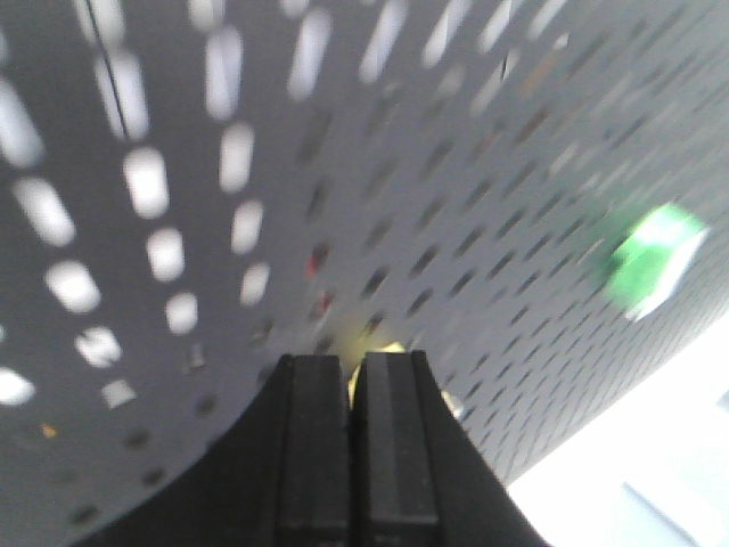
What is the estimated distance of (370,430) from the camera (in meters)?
0.085

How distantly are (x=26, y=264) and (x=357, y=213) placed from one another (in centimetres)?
6.9

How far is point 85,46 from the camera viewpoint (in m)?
0.085

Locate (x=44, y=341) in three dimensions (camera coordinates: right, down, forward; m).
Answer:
(-0.058, 0.018, 0.107)

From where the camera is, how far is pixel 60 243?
0.324ft

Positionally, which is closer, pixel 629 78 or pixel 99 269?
pixel 99 269

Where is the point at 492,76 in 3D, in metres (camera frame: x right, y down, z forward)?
(0.033, -0.041, 0.135)

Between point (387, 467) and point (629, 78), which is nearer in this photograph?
point (387, 467)

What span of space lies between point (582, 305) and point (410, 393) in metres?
0.166

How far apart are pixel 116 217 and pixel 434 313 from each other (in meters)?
0.103

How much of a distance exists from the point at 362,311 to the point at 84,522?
8.6cm

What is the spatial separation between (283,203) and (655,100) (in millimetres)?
134

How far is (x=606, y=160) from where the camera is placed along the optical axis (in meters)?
0.184

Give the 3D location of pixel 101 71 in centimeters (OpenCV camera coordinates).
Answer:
(-3.9, -2.8, 8.8)

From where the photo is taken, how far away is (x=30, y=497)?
4.89 inches

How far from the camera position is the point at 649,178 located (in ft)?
0.684

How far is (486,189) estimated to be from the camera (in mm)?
156

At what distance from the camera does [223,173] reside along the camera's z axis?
109 mm

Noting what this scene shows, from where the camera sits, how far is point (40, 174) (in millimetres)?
91

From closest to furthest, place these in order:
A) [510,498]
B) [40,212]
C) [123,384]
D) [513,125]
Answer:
[510,498] < [40,212] < [123,384] < [513,125]

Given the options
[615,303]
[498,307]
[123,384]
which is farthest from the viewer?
[615,303]

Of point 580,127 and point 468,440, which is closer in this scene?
point 468,440

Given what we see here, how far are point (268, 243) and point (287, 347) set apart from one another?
0.112ft
